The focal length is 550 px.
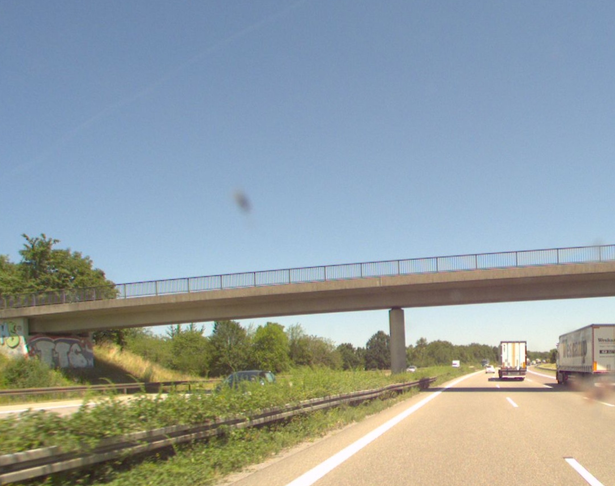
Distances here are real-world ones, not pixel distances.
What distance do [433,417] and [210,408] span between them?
806 cm

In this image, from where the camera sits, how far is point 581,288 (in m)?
30.4

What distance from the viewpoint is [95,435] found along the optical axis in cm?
724

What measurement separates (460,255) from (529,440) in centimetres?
2309

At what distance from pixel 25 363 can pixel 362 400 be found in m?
28.3

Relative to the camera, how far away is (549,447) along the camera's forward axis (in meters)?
8.74

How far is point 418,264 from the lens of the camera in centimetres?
3314

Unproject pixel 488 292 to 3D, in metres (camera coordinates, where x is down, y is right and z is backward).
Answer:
(2.75, 11.08, -32.85)

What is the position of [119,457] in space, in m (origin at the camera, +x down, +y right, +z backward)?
(2.82, -2.40, -7.83)

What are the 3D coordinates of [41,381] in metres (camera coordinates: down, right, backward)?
(8.90, -15.96, -39.33)

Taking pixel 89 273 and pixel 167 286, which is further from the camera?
pixel 89 273

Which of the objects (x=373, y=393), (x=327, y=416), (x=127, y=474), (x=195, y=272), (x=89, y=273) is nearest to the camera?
(x=127, y=474)

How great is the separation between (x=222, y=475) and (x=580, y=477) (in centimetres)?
503

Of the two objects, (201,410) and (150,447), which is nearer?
(150,447)

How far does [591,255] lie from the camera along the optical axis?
2866 cm

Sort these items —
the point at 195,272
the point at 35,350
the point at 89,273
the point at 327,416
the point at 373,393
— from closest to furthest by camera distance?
the point at 327,416, the point at 373,393, the point at 195,272, the point at 35,350, the point at 89,273

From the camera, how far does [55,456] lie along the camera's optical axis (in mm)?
6233

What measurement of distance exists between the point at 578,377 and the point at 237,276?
23.4 meters

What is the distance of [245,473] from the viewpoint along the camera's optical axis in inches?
323

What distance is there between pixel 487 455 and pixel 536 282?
83.7 feet

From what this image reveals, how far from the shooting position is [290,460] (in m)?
8.94

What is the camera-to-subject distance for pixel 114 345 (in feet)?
187

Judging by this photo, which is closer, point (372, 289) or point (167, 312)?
point (372, 289)
